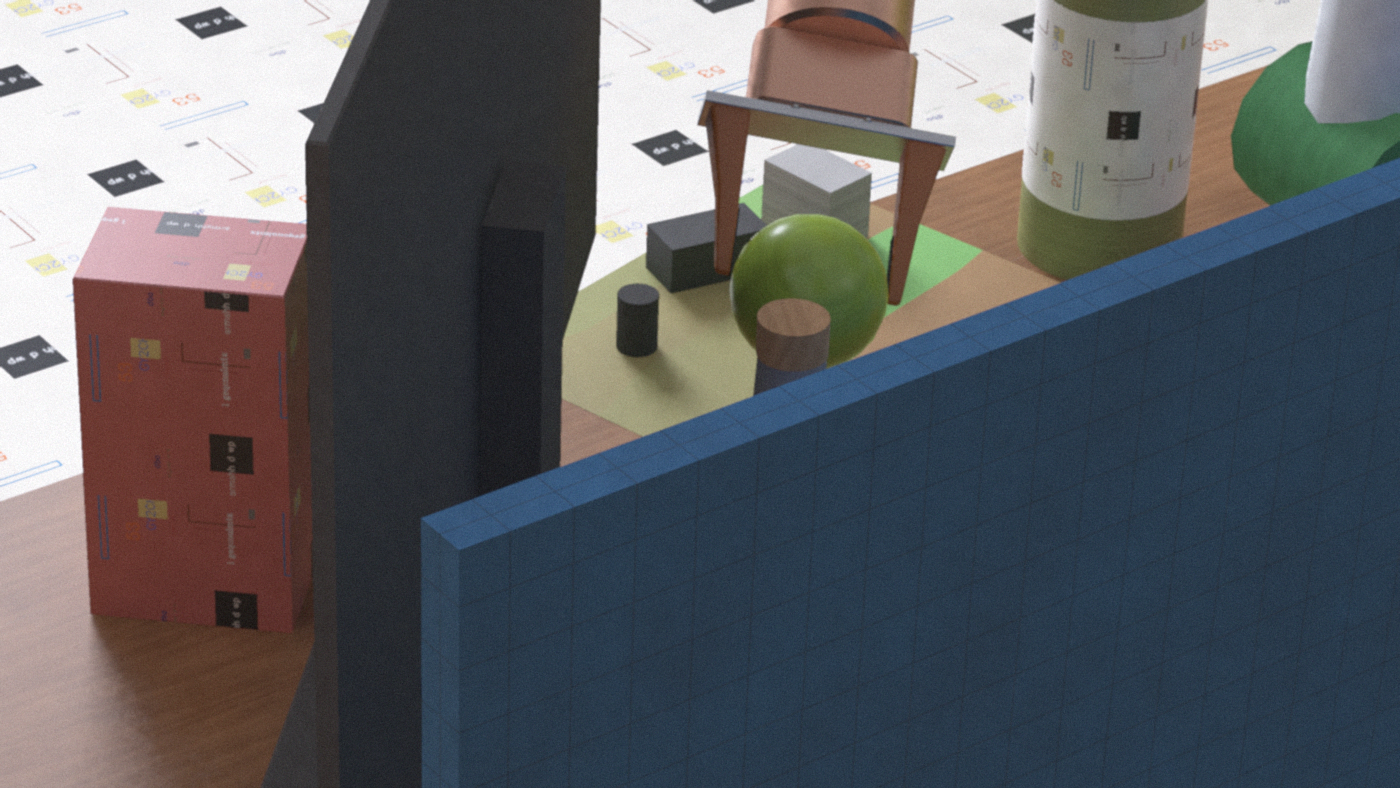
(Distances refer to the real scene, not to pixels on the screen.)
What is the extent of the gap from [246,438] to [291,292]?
0.073 m

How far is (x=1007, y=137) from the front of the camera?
167.97 inches

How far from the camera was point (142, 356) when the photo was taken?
1843 millimetres

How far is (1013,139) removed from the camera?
4263 mm

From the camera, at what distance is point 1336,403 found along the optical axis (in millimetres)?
1437

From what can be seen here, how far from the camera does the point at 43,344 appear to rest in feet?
12.677

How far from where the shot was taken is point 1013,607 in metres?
1.379

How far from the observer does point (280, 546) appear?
6.193 ft

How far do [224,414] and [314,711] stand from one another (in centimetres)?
13.7

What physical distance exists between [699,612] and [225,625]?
2.186 ft

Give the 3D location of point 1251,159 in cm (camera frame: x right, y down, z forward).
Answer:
(26.6, -11.3, 202.0)

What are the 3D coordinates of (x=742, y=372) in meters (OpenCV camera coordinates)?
(0.022, -0.011, 2.119)

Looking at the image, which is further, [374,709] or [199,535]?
[199,535]

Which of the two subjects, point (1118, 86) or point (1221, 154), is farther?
point (1221, 154)

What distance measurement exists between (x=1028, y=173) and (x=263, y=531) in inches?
20.52

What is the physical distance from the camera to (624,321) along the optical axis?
2.119m

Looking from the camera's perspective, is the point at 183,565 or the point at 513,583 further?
the point at 183,565
